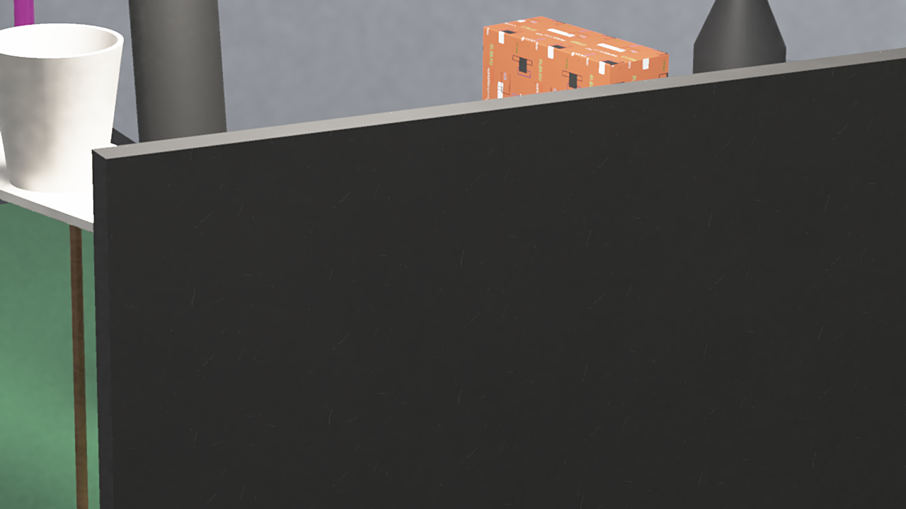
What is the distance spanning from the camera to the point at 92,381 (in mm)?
2403

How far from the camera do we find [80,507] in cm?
209.1

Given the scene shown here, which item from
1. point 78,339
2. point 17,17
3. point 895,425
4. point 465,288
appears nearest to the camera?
point 465,288

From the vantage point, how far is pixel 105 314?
164.2cm

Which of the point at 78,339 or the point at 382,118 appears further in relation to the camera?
the point at 78,339

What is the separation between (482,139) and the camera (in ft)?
5.615

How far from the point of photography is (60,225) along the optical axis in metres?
2.771

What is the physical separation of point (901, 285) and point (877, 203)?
5.6cm

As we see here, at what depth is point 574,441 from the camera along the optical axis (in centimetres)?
179.5

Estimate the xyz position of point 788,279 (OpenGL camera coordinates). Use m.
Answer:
(0.191, -0.014, -1.832)

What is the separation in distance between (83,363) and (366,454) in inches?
15.06

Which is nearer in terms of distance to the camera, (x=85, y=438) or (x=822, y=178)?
(x=822, y=178)

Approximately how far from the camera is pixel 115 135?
13.796ft

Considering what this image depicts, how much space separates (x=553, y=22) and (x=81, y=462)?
2.260 feet

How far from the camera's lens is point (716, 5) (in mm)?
2621

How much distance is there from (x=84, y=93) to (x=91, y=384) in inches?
18.99

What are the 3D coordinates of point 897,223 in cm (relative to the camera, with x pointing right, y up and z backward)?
(25.6, 1.8, -185.8)
